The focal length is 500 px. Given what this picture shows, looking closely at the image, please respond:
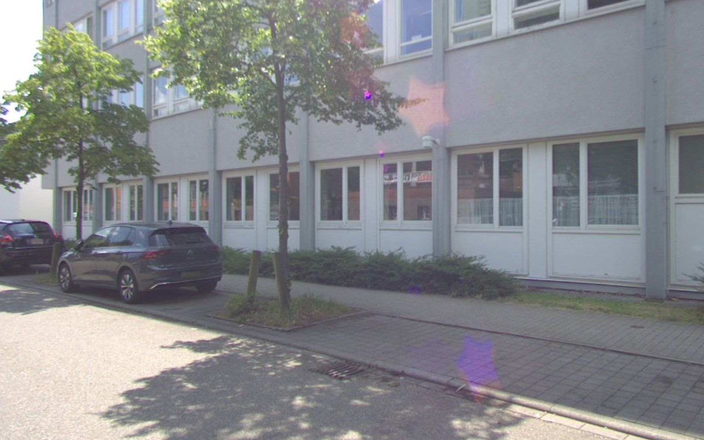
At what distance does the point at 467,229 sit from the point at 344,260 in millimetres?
2931

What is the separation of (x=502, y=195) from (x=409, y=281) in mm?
2851

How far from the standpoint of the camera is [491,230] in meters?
11.0

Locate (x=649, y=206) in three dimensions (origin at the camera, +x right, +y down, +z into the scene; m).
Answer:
(5.39, -0.23, 8.66)

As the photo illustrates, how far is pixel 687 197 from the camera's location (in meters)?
8.50

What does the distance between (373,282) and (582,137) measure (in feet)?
16.8

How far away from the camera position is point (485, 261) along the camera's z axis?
36.5 ft

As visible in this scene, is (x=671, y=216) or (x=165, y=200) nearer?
(x=671, y=216)

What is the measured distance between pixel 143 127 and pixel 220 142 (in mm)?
3729

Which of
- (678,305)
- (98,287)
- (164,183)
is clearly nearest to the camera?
(678,305)

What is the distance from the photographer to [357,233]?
44.8 feet

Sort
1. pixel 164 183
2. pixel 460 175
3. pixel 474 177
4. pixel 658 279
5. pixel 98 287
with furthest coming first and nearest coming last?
1. pixel 164 183
2. pixel 474 177
3. pixel 460 175
4. pixel 98 287
5. pixel 658 279

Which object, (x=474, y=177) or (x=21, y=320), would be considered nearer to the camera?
(x=21, y=320)

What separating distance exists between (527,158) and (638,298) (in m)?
4.38

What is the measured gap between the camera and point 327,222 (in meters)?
14.5

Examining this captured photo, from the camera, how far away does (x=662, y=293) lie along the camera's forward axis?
854 cm

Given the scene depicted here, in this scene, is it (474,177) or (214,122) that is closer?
(474,177)

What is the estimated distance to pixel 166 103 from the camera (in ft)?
66.1

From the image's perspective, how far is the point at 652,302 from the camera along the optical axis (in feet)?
26.3

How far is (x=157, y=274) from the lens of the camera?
9114 millimetres

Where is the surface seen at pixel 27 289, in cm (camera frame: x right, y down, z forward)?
(-743, 155, 1219)

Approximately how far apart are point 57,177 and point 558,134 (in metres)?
25.7

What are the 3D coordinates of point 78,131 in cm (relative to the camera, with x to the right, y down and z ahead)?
(-669, -215, 1288)
